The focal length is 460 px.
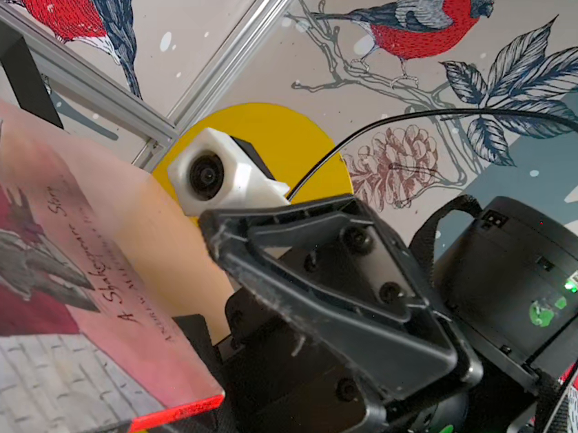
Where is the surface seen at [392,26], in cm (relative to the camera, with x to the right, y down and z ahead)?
(13.8, -25.8, 78.4)

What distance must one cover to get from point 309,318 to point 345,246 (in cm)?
4.4

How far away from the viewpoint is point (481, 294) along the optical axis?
9.03 inches

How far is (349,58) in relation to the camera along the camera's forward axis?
2.600ft

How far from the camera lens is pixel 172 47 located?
72.0 centimetres

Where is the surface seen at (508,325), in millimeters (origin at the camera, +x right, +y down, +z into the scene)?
(90, 45, 224)

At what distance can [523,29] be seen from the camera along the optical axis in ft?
2.427

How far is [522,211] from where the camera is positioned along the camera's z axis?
236 millimetres

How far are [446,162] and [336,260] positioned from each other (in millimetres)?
611

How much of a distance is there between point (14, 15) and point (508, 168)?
634mm

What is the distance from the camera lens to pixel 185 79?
2.602 ft

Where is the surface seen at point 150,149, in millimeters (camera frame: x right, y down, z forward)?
(-255, -115, 832)

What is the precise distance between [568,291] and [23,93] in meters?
0.453

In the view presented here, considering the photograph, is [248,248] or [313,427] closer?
[248,248]

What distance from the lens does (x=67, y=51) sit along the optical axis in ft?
1.710

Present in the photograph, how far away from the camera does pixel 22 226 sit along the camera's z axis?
144mm

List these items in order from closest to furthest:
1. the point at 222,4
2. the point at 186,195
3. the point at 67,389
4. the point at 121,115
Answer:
the point at 67,389, the point at 186,195, the point at 121,115, the point at 222,4

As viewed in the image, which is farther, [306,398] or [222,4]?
[222,4]

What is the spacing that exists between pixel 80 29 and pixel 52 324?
54.5 cm

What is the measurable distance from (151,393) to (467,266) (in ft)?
0.539

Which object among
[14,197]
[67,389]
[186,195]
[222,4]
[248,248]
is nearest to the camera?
[67,389]

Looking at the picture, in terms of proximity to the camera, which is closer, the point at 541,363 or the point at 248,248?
the point at 248,248

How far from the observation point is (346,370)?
0.526 feet
